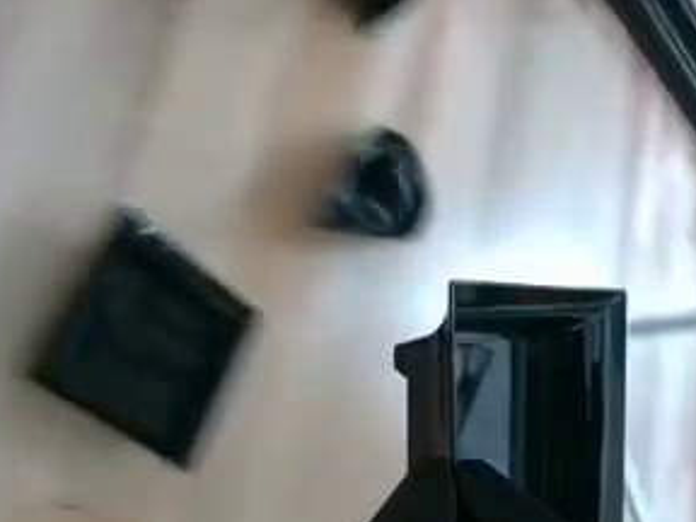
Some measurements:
The small square black plate at pixel (153, 325) sits 25cm from the camera.
Width-wise, the small square black plate at pixel (153, 325) comes in at 5cm.
